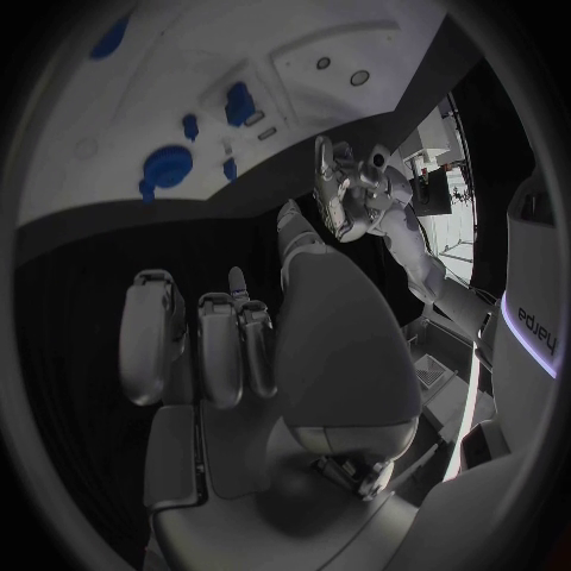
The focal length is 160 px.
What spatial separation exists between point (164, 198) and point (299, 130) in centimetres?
23.8

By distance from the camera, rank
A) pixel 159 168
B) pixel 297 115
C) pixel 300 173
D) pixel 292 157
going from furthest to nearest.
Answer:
pixel 300 173 → pixel 292 157 → pixel 297 115 → pixel 159 168

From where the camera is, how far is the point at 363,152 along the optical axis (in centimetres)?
34.0

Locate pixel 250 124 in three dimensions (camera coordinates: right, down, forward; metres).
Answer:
(-0.035, -0.147, 0.145)

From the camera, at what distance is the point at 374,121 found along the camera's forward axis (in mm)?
203

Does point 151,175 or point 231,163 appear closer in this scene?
point 151,175

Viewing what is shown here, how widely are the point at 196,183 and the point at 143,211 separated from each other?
0.356ft

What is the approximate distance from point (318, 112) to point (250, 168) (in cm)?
15.3

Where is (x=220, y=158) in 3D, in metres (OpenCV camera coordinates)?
(-0.088, -0.147, 0.196)

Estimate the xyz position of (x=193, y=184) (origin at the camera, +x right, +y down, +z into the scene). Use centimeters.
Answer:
(-15.1, -13.7, 23.0)

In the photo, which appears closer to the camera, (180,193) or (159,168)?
(159,168)

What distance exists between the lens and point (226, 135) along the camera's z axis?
150mm

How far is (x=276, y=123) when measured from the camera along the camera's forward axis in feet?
0.527

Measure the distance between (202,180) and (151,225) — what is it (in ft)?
0.566

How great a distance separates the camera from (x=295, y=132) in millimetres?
196

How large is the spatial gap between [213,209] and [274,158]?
241mm

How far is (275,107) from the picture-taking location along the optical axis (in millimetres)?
133

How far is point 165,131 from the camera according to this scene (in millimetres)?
100

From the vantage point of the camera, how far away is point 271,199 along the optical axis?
1.888 ft

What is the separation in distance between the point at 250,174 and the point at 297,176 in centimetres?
17.0

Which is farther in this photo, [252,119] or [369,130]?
[369,130]

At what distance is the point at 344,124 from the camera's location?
0.200 metres

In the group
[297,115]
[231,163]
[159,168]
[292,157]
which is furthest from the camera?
[292,157]
